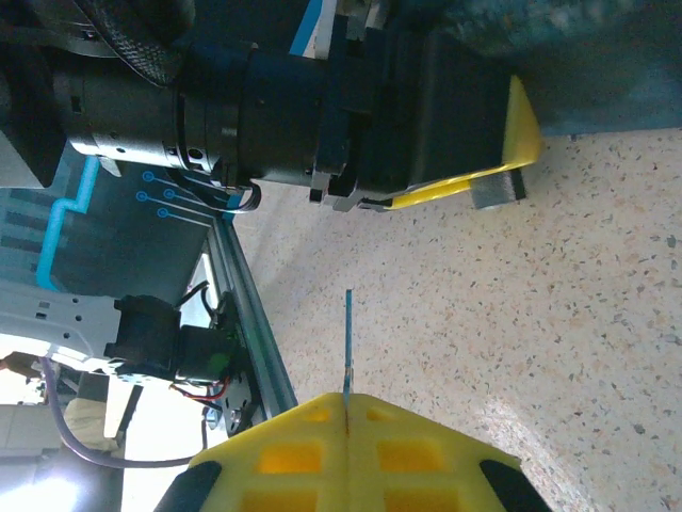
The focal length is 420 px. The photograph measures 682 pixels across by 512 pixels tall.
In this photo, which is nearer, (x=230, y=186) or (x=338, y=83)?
(x=338, y=83)

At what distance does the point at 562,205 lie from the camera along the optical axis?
207 mm

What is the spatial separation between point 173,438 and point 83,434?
9.414 ft

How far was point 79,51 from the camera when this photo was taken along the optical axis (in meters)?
0.135

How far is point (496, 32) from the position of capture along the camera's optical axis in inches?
6.25

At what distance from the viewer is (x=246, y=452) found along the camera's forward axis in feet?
0.217

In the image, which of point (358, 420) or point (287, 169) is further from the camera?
point (287, 169)

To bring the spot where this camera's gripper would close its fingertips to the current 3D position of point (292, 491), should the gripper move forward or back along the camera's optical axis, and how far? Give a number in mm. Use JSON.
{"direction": "back", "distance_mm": 35}

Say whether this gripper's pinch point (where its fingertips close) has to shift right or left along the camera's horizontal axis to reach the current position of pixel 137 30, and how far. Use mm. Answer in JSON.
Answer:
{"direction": "left", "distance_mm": 67}

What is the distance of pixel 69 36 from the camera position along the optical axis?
13.1 centimetres

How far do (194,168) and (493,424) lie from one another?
7.43 inches

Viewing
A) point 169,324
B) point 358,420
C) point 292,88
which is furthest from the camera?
point 169,324

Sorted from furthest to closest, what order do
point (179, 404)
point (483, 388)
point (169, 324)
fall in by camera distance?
point (179, 404) > point (169, 324) > point (483, 388)

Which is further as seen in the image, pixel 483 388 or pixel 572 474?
pixel 483 388

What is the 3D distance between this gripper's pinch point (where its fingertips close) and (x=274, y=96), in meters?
0.125

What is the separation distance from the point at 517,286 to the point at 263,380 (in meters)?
0.299

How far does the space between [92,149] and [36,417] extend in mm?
5635

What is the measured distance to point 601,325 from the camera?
17.9cm

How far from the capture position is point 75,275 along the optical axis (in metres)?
0.719

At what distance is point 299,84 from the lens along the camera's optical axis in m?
0.166

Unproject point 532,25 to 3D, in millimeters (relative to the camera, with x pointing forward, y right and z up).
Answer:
(149, 68, 85)

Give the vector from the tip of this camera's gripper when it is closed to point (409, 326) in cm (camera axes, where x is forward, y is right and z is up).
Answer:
(18.4, 4.3, -0.9)

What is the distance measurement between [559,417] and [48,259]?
778 millimetres

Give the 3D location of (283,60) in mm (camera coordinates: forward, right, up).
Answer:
(169, -24, 82)

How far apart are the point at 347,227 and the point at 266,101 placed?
0.696 ft

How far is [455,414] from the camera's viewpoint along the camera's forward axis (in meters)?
0.231

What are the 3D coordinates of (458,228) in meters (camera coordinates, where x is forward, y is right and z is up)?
(0.260, 0.072, 0.020)
